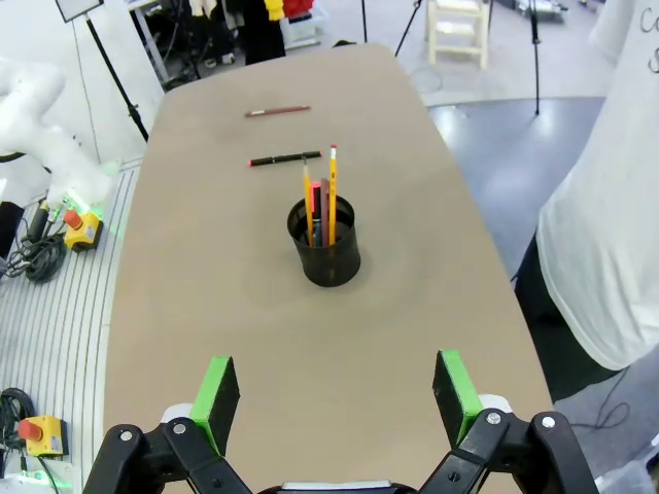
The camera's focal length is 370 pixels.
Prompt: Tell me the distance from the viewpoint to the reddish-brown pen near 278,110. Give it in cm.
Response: 73.3 cm

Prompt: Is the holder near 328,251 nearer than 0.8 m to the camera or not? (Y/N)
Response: Y

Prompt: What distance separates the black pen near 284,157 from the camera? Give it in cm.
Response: 64.5 cm

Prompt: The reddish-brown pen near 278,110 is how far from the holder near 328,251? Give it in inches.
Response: 17.0 in

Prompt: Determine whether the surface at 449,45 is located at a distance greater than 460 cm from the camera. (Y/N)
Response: N

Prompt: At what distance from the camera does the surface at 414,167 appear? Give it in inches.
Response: 23.7 in

